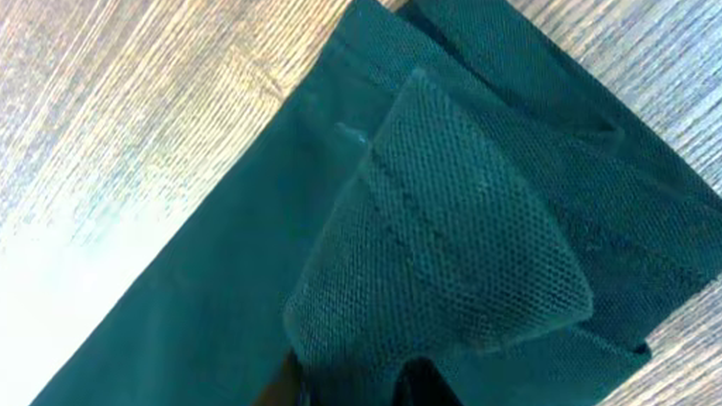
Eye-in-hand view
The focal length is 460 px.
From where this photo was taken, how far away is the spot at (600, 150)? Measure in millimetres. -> 125 millimetres
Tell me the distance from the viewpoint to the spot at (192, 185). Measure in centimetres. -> 18 centimetres
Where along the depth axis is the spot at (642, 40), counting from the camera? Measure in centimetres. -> 12 centimetres
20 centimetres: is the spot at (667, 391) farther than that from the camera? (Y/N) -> N
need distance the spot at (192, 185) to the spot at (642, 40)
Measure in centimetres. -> 16 centimetres
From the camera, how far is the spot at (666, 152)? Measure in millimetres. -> 123 millimetres
